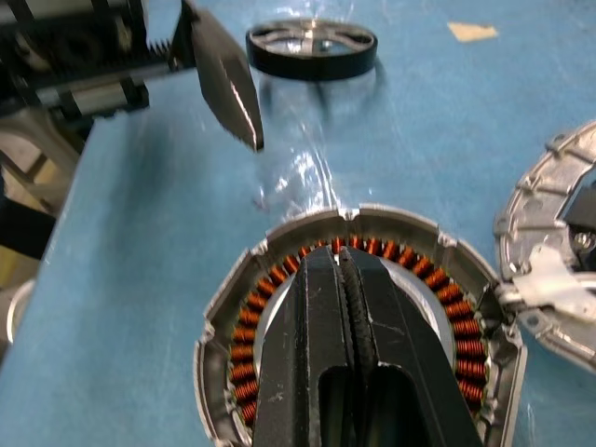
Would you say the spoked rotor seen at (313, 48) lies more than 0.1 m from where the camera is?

yes

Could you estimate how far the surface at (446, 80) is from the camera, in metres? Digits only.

0.223

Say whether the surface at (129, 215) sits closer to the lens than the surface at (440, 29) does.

yes

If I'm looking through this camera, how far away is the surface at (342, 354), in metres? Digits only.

0.062

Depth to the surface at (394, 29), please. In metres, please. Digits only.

0.269

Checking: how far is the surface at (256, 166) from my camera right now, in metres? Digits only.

0.215

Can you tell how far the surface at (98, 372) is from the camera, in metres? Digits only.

0.160

